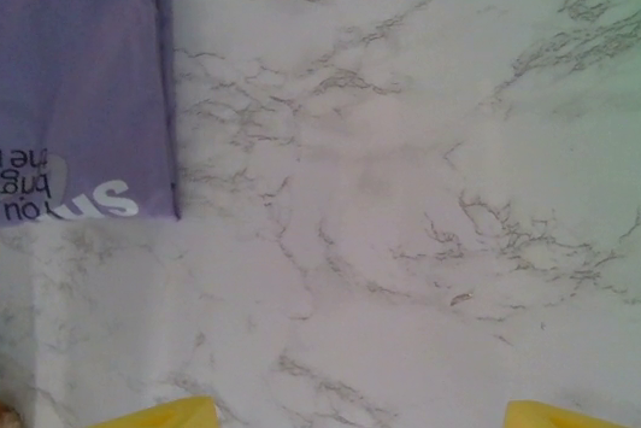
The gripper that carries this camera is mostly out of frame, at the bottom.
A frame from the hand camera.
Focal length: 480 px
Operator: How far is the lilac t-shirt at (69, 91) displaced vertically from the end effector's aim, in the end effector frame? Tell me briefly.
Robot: I'd say 2.3 cm up.
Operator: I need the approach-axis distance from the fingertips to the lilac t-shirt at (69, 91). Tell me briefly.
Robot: The lilac t-shirt at (69, 91): 31.3 cm.
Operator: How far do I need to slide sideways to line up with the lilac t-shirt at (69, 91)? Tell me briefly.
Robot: Maybe 23.1 cm left.
